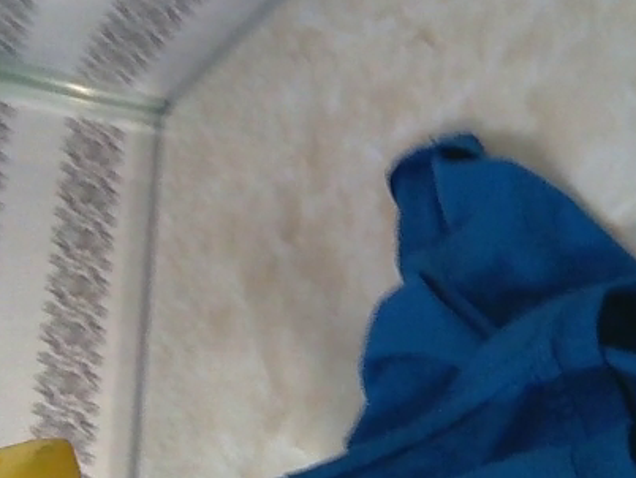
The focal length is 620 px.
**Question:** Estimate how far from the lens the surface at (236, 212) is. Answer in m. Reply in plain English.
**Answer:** Along the camera's viewing axis, the surface at (236, 212) is 0.579m out.

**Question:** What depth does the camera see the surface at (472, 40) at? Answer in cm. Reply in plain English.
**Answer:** The camera sees the surface at (472, 40) at a depth of 33.0cm.

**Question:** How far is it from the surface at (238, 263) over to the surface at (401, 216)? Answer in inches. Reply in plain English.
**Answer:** The straight-line distance between the surface at (238, 263) and the surface at (401, 216) is 9.9in.

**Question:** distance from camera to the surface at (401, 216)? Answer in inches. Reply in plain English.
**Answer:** The estimated depth of the surface at (401, 216) from the camera is 13.5in.

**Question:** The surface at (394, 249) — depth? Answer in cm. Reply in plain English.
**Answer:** From the lens, the surface at (394, 249) is about 36.7cm away.

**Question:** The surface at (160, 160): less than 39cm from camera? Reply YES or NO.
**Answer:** NO

